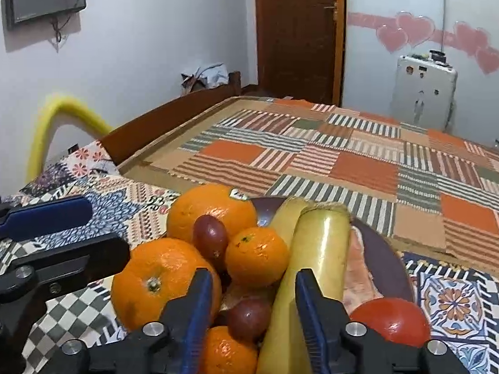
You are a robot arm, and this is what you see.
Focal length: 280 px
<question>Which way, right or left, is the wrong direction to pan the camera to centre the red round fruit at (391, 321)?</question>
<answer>Left.</answer>
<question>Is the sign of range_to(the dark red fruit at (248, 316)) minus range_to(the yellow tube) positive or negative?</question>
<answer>Negative.</answer>
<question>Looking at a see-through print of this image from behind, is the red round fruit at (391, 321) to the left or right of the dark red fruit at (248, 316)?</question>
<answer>Left.</answer>
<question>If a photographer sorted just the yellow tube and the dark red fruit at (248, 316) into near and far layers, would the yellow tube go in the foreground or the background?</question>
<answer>The background.</answer>
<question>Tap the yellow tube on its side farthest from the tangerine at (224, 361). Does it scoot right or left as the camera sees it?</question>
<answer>Right.</answer>
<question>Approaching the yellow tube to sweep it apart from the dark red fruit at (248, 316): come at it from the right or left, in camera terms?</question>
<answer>Right.</answer>
